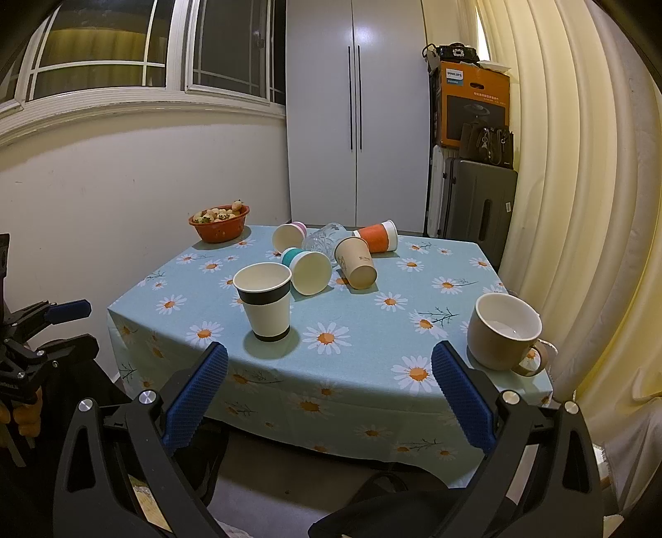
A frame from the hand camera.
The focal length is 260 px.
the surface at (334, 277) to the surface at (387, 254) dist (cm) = 16
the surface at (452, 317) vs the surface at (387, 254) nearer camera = surface at (452, 317)
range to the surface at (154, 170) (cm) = 71
